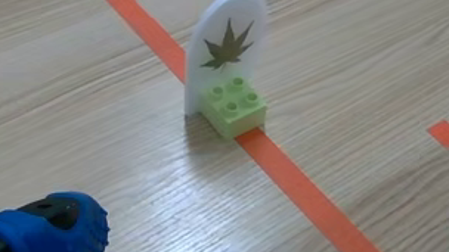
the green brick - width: 4 cm.
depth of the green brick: 37 cm.
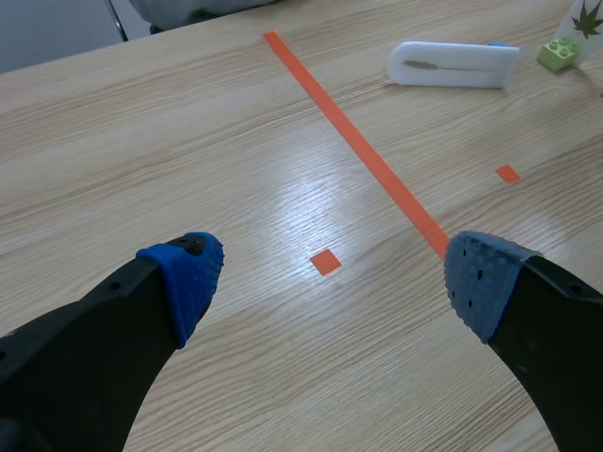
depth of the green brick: 45 cm.
